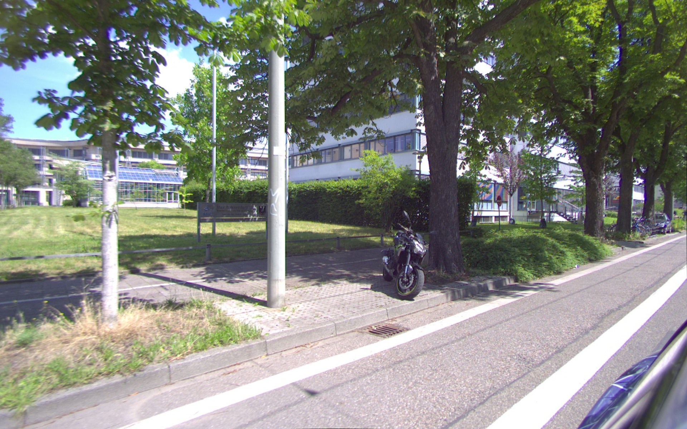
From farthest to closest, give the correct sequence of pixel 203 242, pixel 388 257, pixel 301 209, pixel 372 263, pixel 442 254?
pixel 301 209, pixel 203 242, pixel 372 263, pixel 442 254, pixel 388 257

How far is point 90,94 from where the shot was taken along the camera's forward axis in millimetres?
3948

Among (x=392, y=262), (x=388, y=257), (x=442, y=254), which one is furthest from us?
(x=442, y=254)

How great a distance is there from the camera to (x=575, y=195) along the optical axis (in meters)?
38.7

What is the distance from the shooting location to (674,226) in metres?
27.9

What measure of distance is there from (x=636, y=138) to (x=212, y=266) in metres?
21.7

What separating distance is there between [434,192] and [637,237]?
17.1m

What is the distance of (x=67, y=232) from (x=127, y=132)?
49.2ft

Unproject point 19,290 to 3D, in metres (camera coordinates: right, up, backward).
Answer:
(-5.44, -1.31, -6.05)

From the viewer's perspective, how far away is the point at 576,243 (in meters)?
12.1

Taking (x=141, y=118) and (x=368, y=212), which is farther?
(x=368, y=212)

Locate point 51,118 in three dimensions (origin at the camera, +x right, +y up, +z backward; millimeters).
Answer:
(-3021, 934, -3731)

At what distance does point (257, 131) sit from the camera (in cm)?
1044

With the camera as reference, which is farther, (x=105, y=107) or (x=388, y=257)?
(x=388, y=257)

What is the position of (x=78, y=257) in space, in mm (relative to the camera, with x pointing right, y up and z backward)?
(-6116, -1068, -8332)

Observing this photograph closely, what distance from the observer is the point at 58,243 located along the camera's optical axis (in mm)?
11712

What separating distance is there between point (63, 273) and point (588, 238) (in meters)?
15.6

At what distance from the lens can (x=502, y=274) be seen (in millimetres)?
8223

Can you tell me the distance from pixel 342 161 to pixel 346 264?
24.5 m

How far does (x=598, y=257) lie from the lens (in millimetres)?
11782

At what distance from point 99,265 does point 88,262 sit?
32 cm

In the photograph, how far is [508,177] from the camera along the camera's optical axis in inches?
1175

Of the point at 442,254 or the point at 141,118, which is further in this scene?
the point at 442,254
